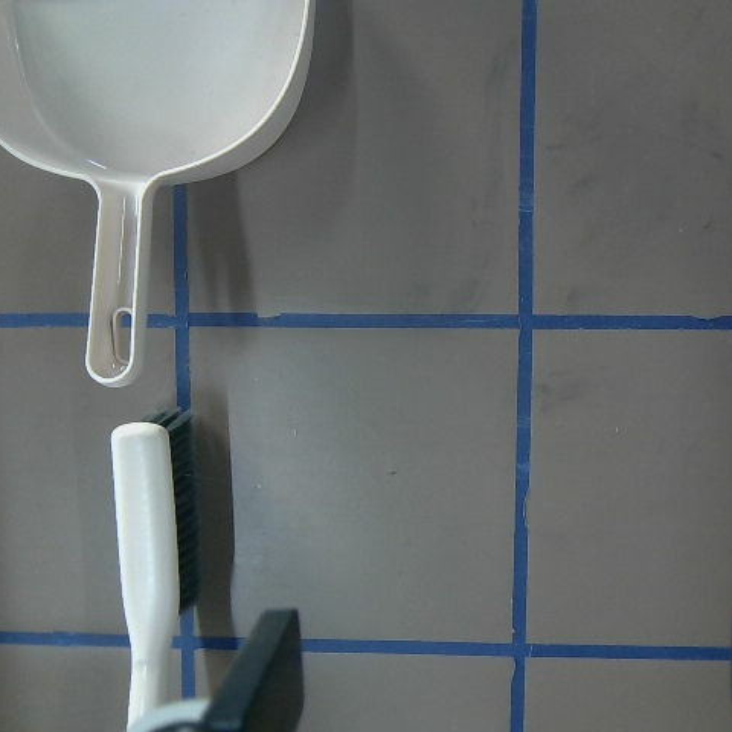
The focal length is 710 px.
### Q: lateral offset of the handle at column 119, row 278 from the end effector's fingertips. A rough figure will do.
Left: 23 centimeters.

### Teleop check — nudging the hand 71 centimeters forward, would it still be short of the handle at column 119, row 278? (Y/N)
N.

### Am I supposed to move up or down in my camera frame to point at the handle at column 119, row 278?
Up.

